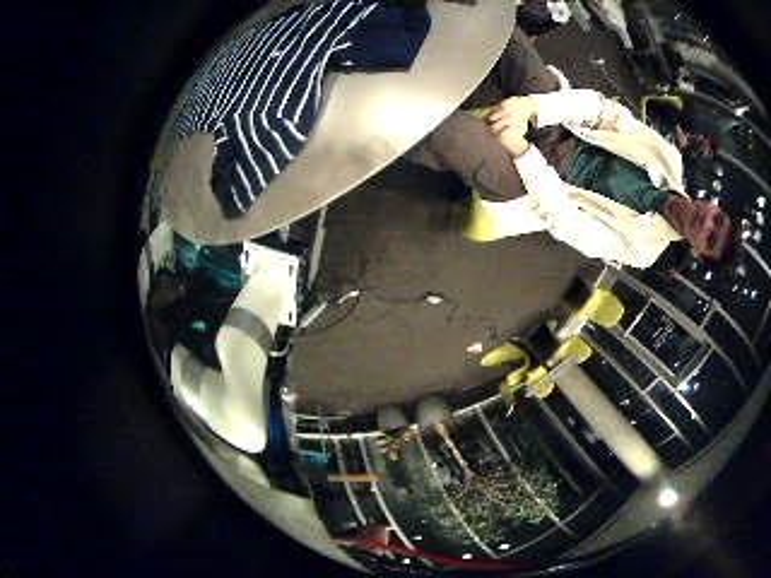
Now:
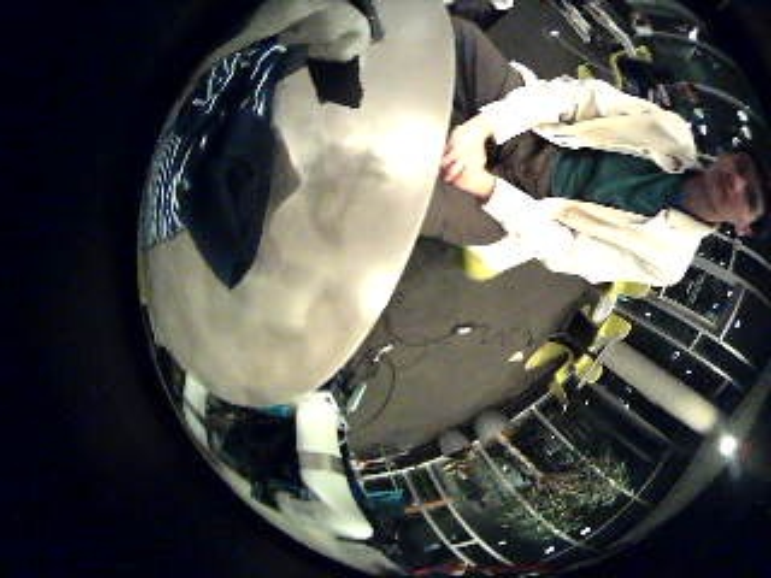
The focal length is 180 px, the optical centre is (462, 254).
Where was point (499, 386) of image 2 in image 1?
[451, 374]
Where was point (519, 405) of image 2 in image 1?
[465, 400]
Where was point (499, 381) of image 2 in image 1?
[452, 369]
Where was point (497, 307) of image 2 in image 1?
[472, 287]
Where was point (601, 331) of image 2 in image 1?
[561, 348]
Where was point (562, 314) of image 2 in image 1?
[529, 320]
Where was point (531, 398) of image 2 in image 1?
[478, 397]
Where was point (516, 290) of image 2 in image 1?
[494, 277]
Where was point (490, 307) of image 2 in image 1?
[465, 285]
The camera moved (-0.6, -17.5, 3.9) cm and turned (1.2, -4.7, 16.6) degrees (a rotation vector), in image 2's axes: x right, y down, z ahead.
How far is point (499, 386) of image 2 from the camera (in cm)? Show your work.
Match in image 1: (451, 374)
Lens distortion: too large to triangulate
Depth ≈ 203.0 cm
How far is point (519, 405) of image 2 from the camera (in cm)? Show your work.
Match in image 1: (465, 400)
Lens distortion: too large to triangulate
Depth ≈ 261.3 cm
